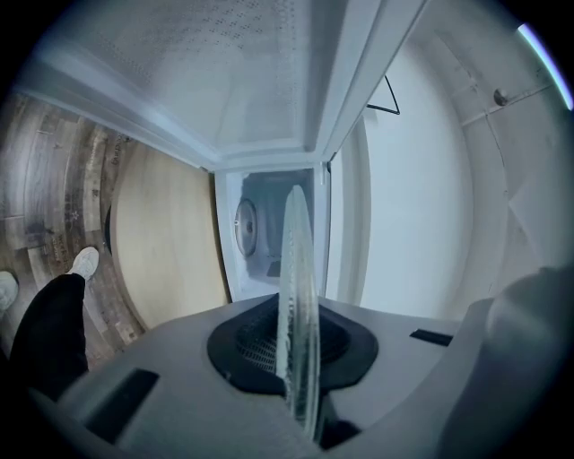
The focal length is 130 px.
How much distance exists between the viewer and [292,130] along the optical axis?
14.8cm

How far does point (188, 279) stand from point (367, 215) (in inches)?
41.35

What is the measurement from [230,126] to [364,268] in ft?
3.669

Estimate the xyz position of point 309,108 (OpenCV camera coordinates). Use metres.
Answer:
(0.023, -0.119, 0.109)

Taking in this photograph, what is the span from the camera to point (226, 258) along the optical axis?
0.300 m

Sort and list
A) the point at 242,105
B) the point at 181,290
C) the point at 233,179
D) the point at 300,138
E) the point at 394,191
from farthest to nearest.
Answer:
1. the point at 394,191
2. the point at 233,179
3. the point at 181,290
4. the point at 300,138
5. the point at 242,105

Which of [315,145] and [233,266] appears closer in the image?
[315,145]

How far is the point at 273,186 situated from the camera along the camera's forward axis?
19.42 inches

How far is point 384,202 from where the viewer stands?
2.780ft

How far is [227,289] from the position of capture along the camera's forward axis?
34.5 cm

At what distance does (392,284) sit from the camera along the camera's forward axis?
0.915 metres

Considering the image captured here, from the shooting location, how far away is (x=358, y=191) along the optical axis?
0.982 m

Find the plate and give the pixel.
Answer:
(296, 297)

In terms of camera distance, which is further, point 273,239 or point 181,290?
point 273,239

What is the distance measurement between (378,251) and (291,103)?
1078 millimetres

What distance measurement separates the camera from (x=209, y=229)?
0.282 m

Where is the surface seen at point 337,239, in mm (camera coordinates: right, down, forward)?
(400, 96, 1033)

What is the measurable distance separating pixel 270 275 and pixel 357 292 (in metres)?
0.971
